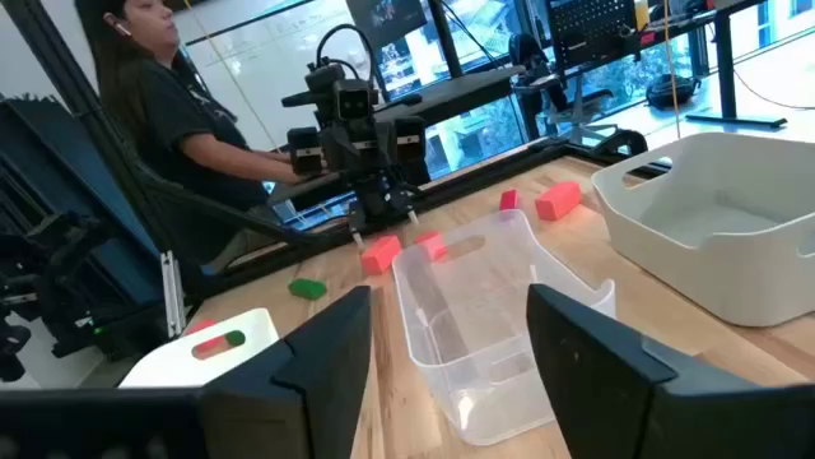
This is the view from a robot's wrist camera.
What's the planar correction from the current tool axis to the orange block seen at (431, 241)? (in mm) 6 millimetres right, 107 millimetres down.
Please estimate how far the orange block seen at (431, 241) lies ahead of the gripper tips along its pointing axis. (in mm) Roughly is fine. 306 millimetres.
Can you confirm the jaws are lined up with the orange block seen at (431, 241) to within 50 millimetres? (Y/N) N.
